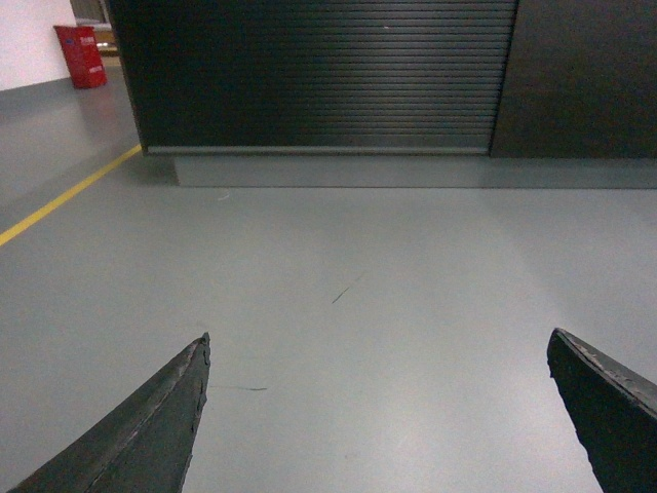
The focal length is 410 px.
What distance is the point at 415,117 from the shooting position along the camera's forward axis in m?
1.51

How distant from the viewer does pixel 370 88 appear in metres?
1.47

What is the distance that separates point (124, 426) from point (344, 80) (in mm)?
1532

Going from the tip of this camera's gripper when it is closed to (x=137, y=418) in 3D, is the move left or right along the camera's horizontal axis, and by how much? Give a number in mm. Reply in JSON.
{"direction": "left", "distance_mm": 44}

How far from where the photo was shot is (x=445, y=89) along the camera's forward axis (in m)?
1.46

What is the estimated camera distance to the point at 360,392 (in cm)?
80.8

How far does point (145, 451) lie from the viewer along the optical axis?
0.238 feet

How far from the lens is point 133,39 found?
143.9 centimetres

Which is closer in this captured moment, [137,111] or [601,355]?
[601,355]

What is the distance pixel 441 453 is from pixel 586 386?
2.314 feet

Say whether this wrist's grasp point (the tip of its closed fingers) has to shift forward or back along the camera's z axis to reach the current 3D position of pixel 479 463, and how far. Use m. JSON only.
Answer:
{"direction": "forward", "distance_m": 0.583}

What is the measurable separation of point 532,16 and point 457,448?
4.326 ft

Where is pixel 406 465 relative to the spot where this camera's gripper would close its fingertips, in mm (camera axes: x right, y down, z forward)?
(108, 330, 583)

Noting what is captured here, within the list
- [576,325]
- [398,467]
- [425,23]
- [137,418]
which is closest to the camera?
[137,418]

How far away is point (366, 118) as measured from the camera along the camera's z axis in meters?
1.52

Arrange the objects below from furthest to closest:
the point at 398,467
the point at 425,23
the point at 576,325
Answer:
the point at 425,23 → the point at 576,325 → the point at 398,467

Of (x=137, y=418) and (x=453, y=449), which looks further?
(x=453, y=449)

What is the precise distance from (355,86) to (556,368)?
1.50m

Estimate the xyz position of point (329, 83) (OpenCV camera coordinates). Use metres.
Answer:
(-0.022, -0.606, 1.469)

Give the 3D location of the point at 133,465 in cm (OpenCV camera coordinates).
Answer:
(-3.4, 3.6, 7.0)

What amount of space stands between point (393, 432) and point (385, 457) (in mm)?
49

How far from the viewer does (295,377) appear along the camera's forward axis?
841mm

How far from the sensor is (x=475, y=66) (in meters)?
1.41

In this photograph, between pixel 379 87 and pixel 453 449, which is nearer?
pixel 453 449

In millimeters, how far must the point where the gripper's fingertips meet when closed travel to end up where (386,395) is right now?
749

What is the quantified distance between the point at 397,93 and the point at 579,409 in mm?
1521

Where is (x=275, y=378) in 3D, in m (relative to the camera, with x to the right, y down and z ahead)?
(-0.121, 0.253, 0.839)
